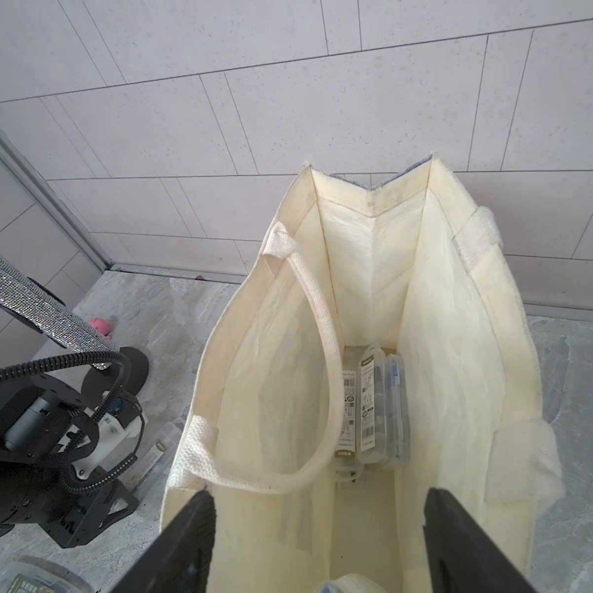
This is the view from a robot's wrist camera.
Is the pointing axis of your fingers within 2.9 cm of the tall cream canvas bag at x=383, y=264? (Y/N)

N.

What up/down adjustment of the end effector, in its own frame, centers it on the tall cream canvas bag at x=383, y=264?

2.7 cm down.

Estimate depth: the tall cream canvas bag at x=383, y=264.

35.4 cm.

